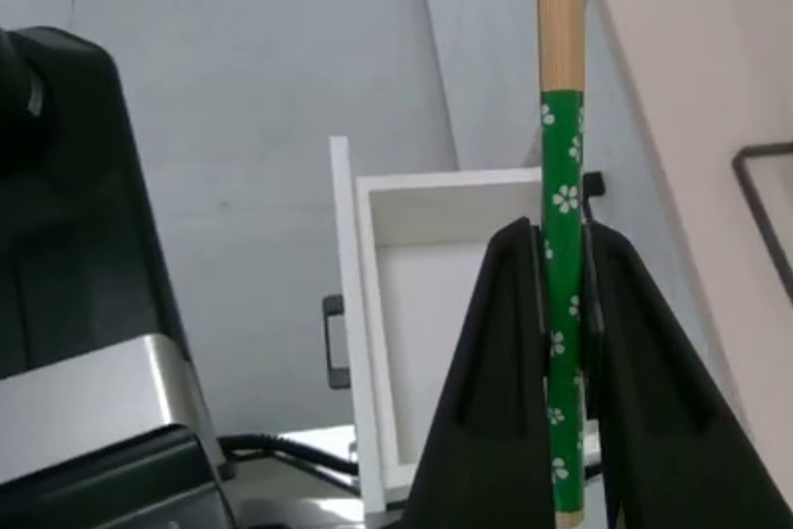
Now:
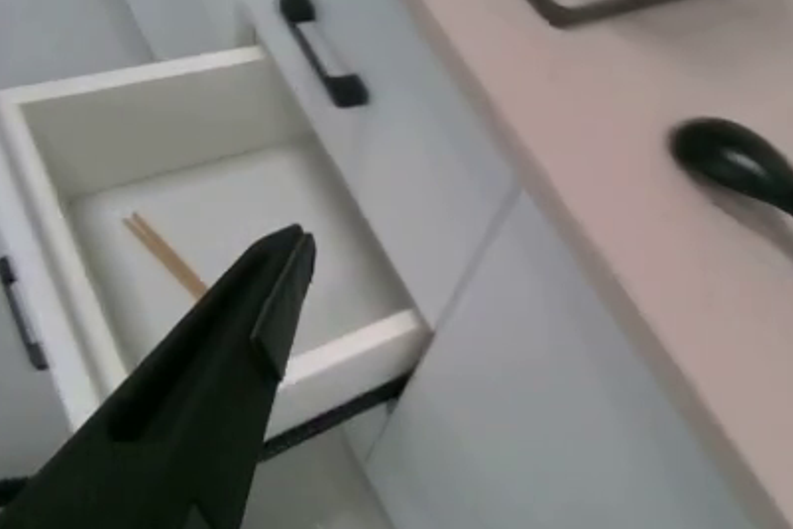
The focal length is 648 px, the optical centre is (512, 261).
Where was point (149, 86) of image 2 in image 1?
[458, 188]
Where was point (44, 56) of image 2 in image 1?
[373, 86]
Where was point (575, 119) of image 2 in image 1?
[791, 406]
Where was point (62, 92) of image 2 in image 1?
[399, 184]
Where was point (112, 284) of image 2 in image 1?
[391, 325]
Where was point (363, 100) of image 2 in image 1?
hidden
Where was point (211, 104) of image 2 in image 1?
[497, 204]
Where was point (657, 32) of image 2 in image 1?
out of view
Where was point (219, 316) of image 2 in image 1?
on the gripper
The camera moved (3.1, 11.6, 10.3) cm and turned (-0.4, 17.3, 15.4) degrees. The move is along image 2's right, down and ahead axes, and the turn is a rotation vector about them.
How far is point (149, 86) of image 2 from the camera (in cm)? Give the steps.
In image 1: (458, 188)
Lens distortion: small
Without the rotation = (458, 188) rotated by (0.4, -17.3, -15.4) degrees = (231, 224)
Parallax in y = 224 − 86 = 138 px
Pixels from centre = 224 − 261 = -37 px
Depth = (focal length × move down − pixels from centre × move ahead) / parallax = (648 × 11.6 − (-37) × 10.3) / 138 = (7516.8 − (-381.1)) / 138 = 7897.9 / 138 = 57.2 cm
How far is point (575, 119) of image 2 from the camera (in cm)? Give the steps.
In image 1: (791, 406)
Lens distortion: small
Without the rotation = (791, 406) rotated by (0.4, -17.3, -15.4) degrees = (607, 342)
Parallax in y = 342 − 119 = 223 px
Pixels from centre = 342 − 261 = 81 px
Depth = (focal length × move down − pixels from centre × move ahead) / parallax = (648 × 11.6 − 81 × 10.3) / 223 = (7516.8 − 834.3) / 223 = 6682.5 / 223 = 30.0 cm
